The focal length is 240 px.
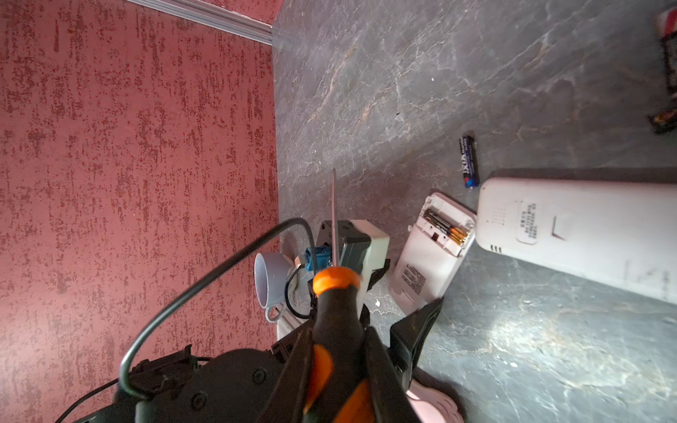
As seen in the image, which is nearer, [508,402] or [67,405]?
[508,402]

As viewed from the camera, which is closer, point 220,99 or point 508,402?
point 508,402

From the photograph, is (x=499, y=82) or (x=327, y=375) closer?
(x=327, y=375)

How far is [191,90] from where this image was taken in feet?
2.019

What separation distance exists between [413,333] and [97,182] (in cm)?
68.4

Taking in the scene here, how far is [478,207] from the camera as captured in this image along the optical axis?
192mm

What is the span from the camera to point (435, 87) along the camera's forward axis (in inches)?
9.33

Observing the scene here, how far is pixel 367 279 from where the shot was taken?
7.20 inches

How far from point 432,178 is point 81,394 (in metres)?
0.796

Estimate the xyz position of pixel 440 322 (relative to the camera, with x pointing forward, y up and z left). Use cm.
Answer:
(24.2, -11.1, -10.9)

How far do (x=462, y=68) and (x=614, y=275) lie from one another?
0.176 metres

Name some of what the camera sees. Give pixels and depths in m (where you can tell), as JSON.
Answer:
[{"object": "blue battery", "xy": [469, 161], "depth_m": 0.205}, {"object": "larger white remote", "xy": [578, 234], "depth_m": 0.141}, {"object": "orange-handled screwdriver", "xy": [335, 293]}]

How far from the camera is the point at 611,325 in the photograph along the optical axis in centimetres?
14.2

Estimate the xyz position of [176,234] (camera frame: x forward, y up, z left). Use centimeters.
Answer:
(59.2, -6.8, 39.3)

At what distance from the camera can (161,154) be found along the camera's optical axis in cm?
58.1

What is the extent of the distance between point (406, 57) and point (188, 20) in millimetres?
648

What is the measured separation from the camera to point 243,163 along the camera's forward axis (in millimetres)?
679

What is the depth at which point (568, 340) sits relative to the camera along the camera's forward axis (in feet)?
0.520
